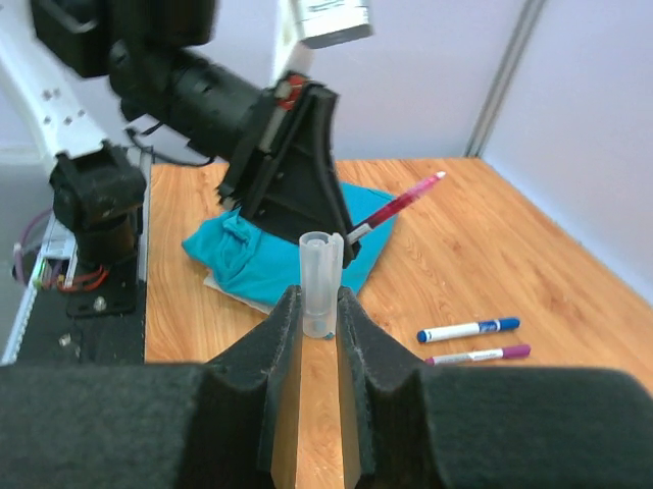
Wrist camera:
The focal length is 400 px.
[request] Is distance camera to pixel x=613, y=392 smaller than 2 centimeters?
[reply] no
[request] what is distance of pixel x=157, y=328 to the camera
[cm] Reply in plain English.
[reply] Measured from the camera, pixel x=157, y=328 is 44.0 centimeters away.
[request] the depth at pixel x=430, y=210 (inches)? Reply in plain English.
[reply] The depth of pixel x=430, y=210 is 28.1 inches.
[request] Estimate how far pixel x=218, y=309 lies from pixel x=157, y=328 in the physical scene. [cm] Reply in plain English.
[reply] distance from pixel x=157, y=328 to pixel x=218, y=309 is roughly 7.1 centimeters
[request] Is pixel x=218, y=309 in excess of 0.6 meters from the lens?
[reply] no
